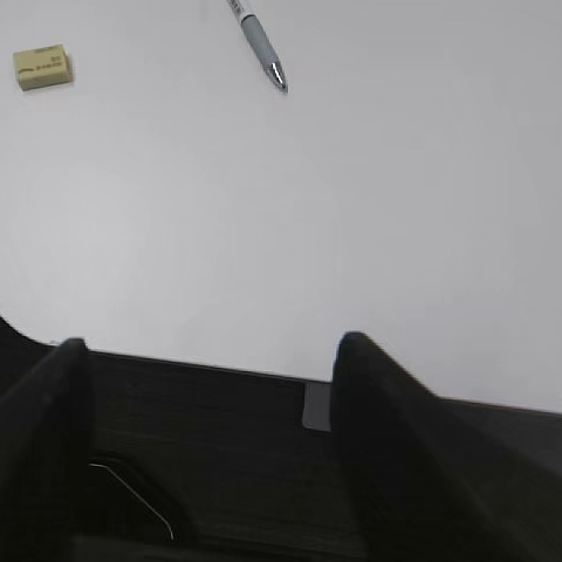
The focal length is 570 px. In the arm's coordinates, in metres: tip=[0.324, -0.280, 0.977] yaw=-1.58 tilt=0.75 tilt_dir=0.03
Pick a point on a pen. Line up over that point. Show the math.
Pen: at (246, 16)
Spot straight below the gripper: (227, 444)
Offset right in the image ≈ 0.018 m
Offset up in the image ≈ 0.255 m
Image right, in the arm's axes = (cos(yaw), sin(yaw)) = (cos(-1.58), sin(-1.58)) = (-0.009, -1.000)
Image up, in the arm's axes = (-sin(yaw), cos(yaw)) = (1.000, -0.009)
Move = offset right * image right + offset up * image up = 0.018 * (-0.009, -1.000) + 0.255 * (1.000, -0.009) = (0.255, -0.020) m
Goal = tip + move = (0.324, -0.280) + (0.255, -0.020) = (0.579, -0.300) m
Length of the move = sqrt(0.255^2 + (-0.020)^2) = 0.256 m
Already lined up (within 0.02 m)? 0.256 >= 0.02, so no
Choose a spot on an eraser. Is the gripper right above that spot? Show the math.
Eraser: at (40, 67)
Spot straight below the gripper: (227, 444)
Offset right in the image ≈ -0.111 m
Offset up in the image ≈ 0.215 m
Image right, in the arm's axes = (cos(yaw), sin(yaw)) = (cos(-1.58), sin(-1.58)) = (-0.009, -1.000)
Image up, in the arm's axes = (-sin(yaw), cos(yaw)) = (1.000, -0.009)
Move = offset right * image right + offset up * image up = -0.111 * (-0.009, -1.000) + 0.215 * (1.000, -0.009) = (0.216, 0.109) m
Goal = tip + move = (0.324, -0.280) + (0.216, 0.109) = (0.540, -0.171) m
Length of the move = sqrt(0.216^2 + 0.109^2) = 0.242 m
Lined up (within 0.02 m)? 0.242 >= 0.02, so no
